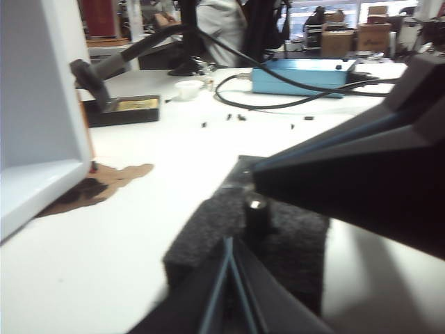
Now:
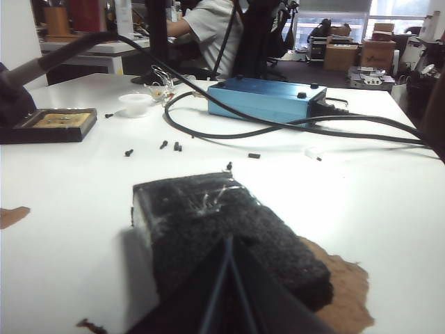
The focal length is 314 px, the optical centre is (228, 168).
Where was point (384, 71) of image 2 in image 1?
[381, 53]
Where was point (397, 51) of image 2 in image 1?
[393, 33]
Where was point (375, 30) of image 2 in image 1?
[369, 14]
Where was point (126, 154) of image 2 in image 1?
[203, 126]
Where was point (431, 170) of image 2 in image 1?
out of view
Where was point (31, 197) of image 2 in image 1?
[146, 158]
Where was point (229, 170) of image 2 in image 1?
[292, 129]
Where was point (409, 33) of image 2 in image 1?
[404, 13]
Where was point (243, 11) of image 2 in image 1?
[243, 3]
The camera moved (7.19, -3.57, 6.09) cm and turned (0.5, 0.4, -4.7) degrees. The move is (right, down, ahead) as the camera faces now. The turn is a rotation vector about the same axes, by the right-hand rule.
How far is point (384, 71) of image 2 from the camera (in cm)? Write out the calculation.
Match in image 1: (381, 53)
Lens distortion: small
Without the rotation = (381, 53) rotated by (-0.5, -0.4, 4.7) degrees = (387, 69)
Disparity in x = 387 - 384 = 3 px, too small to triangulate
Depth ≈ 473.7 cm
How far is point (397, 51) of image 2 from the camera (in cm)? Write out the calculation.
Match in image 1: (393, 33)
Lens distortion: small
Without the rotation = (393, 33) rotated by (-0.5, -0.4, 4.7) degrees = (400, 50)
Disparity in x = 400 - 397 = 3 px, too small to triangulate
Depth ≈ 475.5 cm
